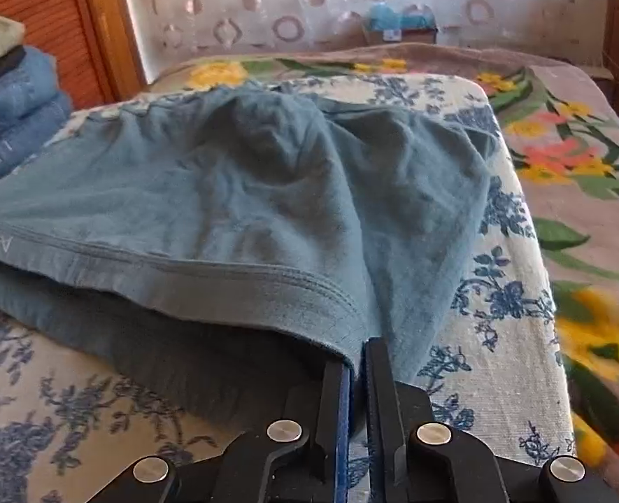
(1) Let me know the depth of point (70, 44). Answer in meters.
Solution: 1.11 meters
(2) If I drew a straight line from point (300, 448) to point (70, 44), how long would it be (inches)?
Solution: 58 inches
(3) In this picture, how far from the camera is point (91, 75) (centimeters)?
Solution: 125 centimeters
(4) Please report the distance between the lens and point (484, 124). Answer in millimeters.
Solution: 310 millimeters
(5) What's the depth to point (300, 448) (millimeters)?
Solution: 78 millimeters
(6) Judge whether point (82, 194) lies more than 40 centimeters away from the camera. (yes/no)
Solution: no
